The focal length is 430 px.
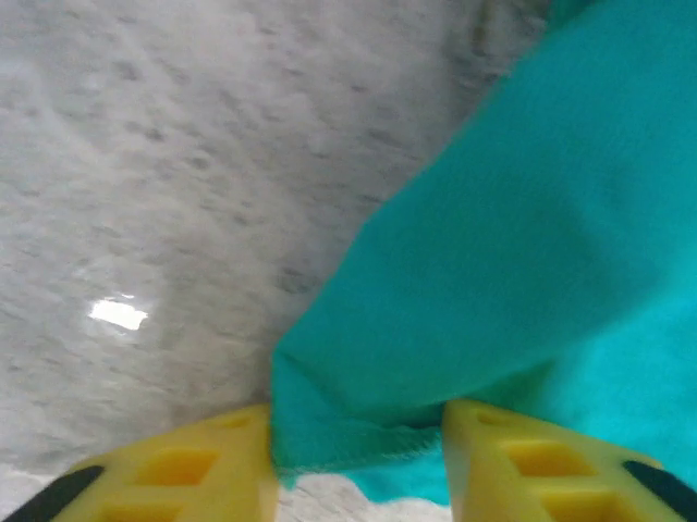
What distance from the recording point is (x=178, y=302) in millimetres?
81

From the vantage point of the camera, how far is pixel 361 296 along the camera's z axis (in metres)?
0.076

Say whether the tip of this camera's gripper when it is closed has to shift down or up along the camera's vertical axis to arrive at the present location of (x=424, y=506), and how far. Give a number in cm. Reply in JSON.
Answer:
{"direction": "down", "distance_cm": 2.7}

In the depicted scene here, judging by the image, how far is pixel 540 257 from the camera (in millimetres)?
68

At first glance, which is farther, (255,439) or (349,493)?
(349,493)

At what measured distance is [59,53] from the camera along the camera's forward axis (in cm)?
6.6

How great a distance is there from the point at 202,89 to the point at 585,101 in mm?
61

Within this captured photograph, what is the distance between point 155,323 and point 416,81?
6.6cm

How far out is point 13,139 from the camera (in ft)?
0.224

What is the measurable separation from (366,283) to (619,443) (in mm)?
75

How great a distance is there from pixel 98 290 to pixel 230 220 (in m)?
0.027

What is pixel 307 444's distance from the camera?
0.263ft

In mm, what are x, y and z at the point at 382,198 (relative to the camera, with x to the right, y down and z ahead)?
(6, -12, 82)

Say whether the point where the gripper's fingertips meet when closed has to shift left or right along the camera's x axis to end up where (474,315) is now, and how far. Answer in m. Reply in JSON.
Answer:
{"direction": "right", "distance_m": 0.019}

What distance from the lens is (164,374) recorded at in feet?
0.278

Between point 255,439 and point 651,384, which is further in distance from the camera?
point 651,384

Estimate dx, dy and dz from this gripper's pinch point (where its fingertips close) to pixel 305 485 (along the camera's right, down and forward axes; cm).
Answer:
(-1.3, 1.7, 0.6)

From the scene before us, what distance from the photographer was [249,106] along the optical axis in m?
0.073

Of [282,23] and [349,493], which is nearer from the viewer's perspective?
[282,23]

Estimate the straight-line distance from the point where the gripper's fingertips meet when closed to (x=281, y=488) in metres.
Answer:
0.025

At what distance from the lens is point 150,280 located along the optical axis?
79 millimetres

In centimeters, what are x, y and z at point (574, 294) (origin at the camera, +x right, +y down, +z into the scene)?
(3.5, 0.5, 6.8)

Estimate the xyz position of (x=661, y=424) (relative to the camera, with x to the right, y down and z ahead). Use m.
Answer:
(0.072, 0.038, 0.099)

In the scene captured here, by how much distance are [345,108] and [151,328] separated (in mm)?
55
